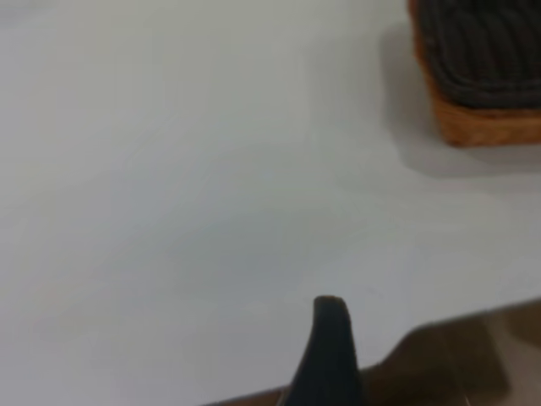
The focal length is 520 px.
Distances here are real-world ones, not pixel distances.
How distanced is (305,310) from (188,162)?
7.77 inches

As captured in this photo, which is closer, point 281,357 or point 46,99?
point 281,357

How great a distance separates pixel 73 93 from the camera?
58.4 centimetres

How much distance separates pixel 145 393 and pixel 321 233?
0.214 meters

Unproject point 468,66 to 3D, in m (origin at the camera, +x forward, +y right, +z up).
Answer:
(0.525, 0.193, 0.144)

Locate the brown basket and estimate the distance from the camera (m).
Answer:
(490,127), 0.468 m

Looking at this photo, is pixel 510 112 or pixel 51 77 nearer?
pixel 510 112

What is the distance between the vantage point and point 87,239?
50.8cm

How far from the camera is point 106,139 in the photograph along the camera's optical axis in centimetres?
55.7

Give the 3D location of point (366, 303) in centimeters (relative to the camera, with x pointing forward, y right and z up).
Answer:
(47.4, 8.2, -8.6)

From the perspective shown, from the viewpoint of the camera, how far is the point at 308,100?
1.878 feet

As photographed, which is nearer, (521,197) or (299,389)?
(299,389)

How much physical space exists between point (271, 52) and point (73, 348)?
0.378 meters

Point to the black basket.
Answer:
(482,51)

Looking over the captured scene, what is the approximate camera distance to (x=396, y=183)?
0.526m

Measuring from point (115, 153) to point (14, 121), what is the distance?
0.123m

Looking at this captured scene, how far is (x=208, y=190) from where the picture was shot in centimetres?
52.8

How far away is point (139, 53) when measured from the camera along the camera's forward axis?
60.7 centimetres

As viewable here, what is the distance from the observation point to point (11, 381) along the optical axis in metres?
0.453
